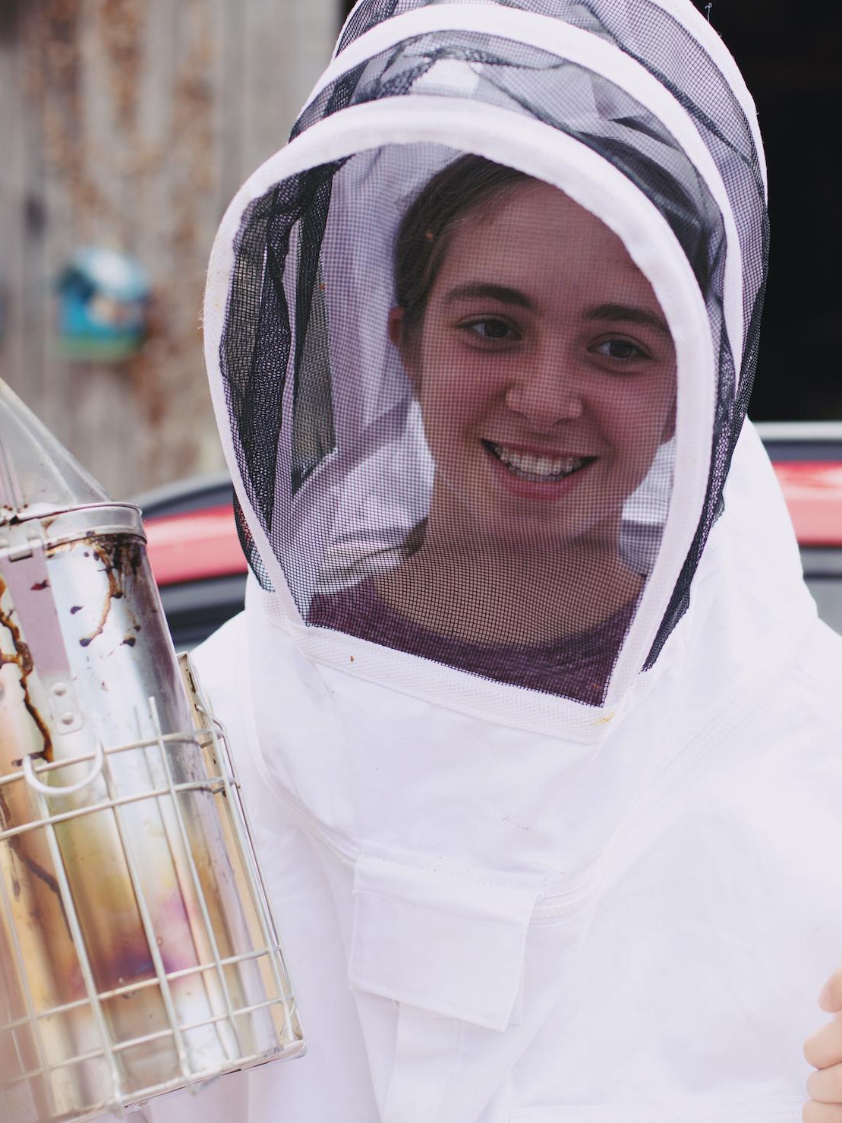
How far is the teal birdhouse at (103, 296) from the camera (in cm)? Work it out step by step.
Edge pixels: (101, 245), (101, 362)
True span ≈ 34.6 cm
Span in the image = 362 - 245 = 117 px
Focal length ≈ 1500 px
Depth = focal length × true span / span in the image = 1500 × 34.6 / 117 = 443.6 cm
